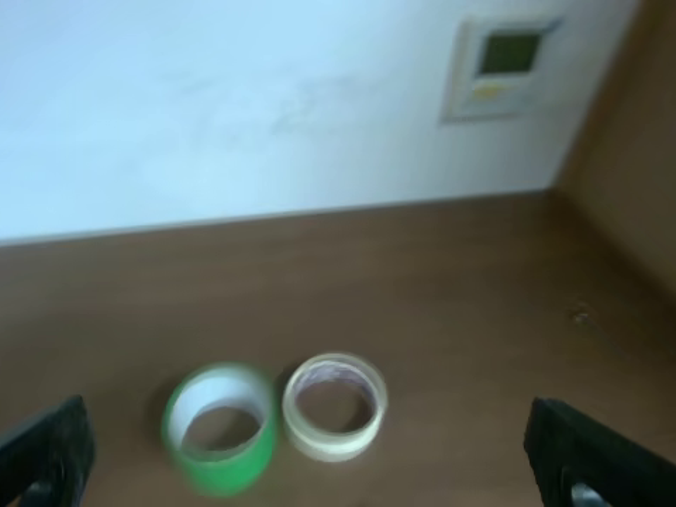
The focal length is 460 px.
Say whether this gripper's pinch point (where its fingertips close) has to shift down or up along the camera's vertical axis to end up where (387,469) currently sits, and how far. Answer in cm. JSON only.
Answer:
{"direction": "down", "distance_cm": 15.3}

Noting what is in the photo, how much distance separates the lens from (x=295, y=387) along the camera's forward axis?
0.432m

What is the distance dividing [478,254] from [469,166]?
0.148 meters

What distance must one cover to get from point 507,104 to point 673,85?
0.186m

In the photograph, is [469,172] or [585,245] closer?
[585,245]

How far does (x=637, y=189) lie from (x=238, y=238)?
1.780ft

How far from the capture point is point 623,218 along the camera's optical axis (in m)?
0.660

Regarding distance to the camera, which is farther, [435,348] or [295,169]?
[295,169]

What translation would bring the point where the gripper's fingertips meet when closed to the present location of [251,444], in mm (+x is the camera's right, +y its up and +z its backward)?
(-62, -113, -255)

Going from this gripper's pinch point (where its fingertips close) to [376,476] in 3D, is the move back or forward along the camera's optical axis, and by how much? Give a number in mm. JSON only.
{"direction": "forward", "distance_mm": 297}

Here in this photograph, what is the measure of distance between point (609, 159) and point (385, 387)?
484 mm

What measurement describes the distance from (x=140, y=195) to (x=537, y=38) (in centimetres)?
54.7

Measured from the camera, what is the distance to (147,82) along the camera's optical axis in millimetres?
501

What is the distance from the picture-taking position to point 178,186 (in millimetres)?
598

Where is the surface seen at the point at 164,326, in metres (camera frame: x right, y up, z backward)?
(-0.193, -0.080, -0.496)

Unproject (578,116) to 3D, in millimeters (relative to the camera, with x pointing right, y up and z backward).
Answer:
(349, 201, -682)

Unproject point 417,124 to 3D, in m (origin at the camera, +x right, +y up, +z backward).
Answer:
(0.107, 0.175, -0.626)

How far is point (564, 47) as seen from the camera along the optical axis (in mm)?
600

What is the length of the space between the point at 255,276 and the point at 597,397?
15.41 inches

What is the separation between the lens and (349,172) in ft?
2.133

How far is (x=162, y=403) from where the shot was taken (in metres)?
0.426

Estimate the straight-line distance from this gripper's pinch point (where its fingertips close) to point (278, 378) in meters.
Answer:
0.378

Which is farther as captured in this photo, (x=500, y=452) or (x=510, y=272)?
(x=510, y=272)

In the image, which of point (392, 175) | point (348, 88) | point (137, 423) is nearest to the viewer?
point (137, 423)

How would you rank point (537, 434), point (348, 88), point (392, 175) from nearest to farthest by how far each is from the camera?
point (537, 434)
point (348, 88)
point (392, 175)

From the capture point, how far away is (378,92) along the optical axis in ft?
1.904

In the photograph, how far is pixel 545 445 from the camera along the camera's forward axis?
91 mm
